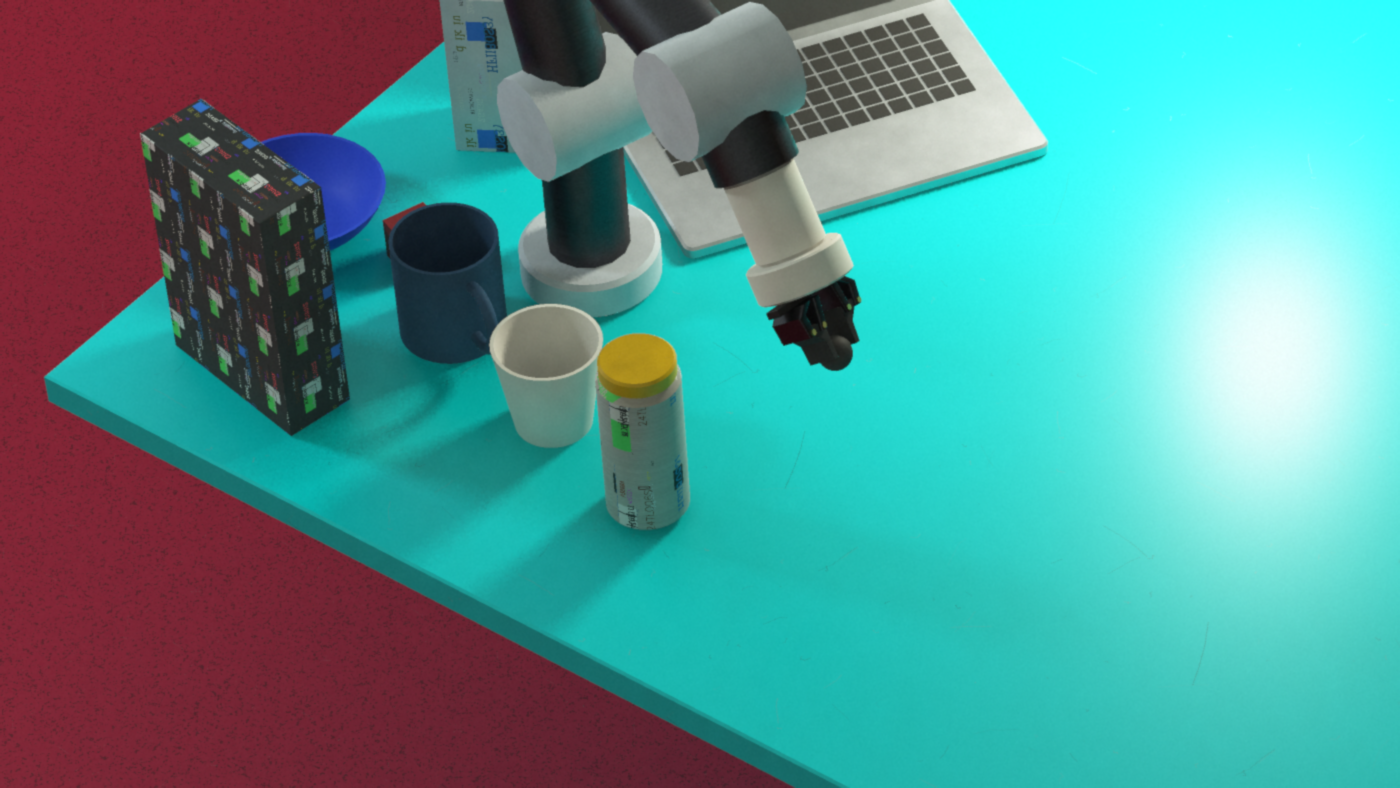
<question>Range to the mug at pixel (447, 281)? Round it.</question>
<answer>~3.7 meters.</answer>
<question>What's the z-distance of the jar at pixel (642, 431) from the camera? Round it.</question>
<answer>~3.6 meters.</answer>
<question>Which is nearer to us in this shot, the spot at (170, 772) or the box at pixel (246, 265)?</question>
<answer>The box at pixel (246, 265).</answer>
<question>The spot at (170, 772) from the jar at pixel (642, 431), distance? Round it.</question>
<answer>~0.9 meters.</answer>
